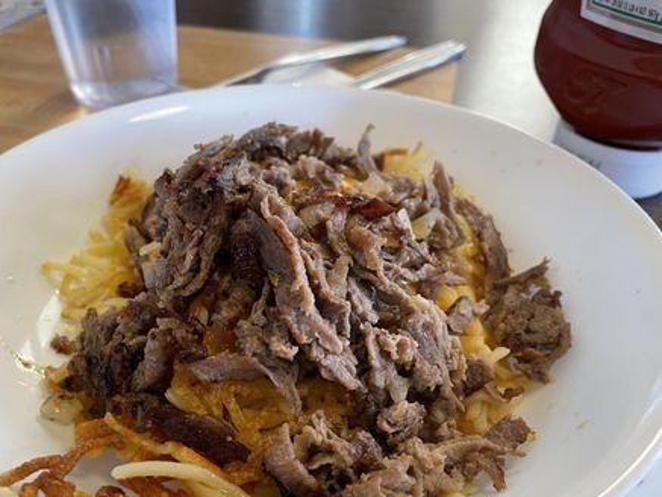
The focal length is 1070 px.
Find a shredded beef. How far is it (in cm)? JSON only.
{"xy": [317, 318], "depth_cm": 30.5}
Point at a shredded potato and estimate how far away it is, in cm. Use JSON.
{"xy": [237, 403], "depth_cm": 31.4}
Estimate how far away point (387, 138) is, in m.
0.42
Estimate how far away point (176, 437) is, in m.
0.31
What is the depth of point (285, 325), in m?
0.31
